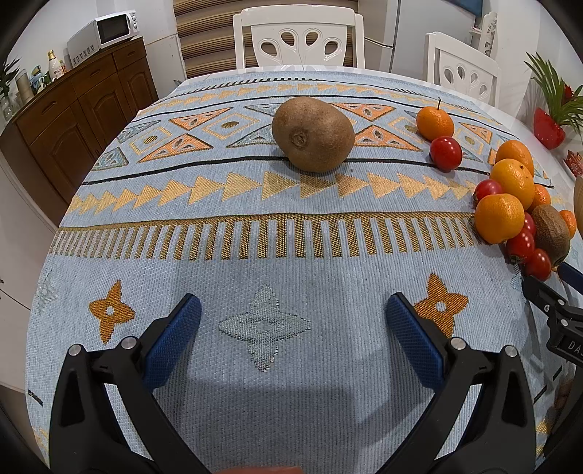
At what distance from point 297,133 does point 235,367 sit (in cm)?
13.9

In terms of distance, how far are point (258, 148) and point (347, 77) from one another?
0.279 metres

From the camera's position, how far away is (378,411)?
76 mm

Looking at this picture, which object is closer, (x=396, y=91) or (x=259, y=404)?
(x=259, y=404)

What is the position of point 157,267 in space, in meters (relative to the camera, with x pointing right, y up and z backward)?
(-0.082, -0.021, -0.120)

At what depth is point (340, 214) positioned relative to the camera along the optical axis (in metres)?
0.142

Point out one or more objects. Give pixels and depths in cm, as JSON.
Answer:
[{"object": "lone kiwi", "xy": [313, 134], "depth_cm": 13.2}]

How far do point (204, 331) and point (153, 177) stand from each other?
5.58 inches

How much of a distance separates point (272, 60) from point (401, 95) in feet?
1.355

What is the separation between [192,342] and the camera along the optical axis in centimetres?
9.7

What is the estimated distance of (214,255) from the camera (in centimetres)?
12.5

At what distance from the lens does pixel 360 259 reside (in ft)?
0.408

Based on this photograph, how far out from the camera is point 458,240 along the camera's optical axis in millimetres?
129

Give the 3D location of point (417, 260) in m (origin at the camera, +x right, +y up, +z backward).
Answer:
(0.077, -0.016, -0.122)

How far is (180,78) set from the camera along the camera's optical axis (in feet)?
4.291

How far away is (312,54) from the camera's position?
1.575 ft

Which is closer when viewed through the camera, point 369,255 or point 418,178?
point 369,255

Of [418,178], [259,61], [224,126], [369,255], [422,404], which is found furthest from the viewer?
[259,61]
